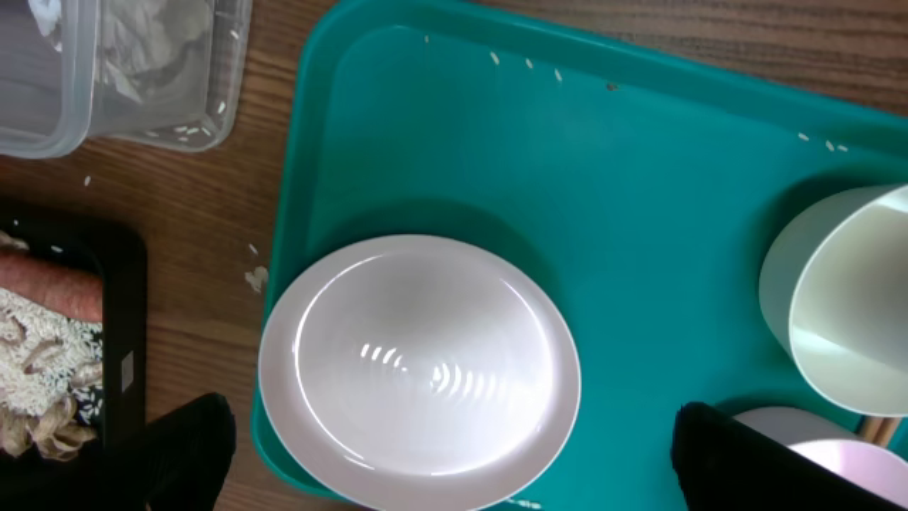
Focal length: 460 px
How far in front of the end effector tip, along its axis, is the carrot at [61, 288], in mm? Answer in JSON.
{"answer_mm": 145}
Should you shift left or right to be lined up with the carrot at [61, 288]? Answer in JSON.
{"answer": "left"}
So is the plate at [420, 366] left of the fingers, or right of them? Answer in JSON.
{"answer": "left"}
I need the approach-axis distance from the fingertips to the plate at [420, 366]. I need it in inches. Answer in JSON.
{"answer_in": 6.1}
